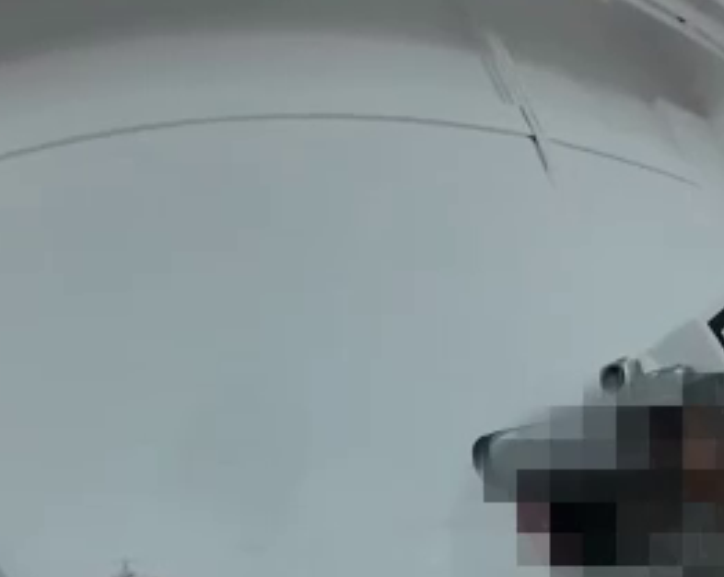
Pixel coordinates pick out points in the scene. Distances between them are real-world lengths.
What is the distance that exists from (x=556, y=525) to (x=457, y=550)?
77.5cm

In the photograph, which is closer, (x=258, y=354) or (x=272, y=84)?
(x=258, y=354)

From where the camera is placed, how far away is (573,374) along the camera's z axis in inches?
43.27

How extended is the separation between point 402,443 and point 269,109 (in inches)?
37.89

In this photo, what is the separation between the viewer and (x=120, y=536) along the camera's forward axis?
641 millimetres

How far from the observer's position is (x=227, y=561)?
26.76 inches

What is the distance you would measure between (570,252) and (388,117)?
0.644 meters

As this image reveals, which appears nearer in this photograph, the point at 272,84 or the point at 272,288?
the point at 272,288

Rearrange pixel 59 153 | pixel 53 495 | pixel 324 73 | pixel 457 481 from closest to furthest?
1. pixel 53 495
2. pixel 457 481
3. pixel 59 153
4. pixel 324 73

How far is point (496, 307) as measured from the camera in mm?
1106

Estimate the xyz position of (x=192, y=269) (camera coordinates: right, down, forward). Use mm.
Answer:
(-382, -60, 935)

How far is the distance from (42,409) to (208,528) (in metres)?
0.461

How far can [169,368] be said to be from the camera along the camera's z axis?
82.3 centimetres

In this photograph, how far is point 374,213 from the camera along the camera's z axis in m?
1.124

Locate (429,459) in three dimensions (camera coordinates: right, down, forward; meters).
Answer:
(0.163, 0.369, 0.889)

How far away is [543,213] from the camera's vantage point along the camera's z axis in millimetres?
1302

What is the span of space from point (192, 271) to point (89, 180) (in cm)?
39.7

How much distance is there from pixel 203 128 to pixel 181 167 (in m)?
0.144

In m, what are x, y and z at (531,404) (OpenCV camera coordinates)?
(0.433, 0.265, 1.023)

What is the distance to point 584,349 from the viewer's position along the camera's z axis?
3.752ft

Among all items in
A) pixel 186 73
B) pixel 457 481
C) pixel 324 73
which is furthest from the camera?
pixel 324 73

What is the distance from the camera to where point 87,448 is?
70.2cm

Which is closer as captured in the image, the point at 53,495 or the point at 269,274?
the point at 53,495
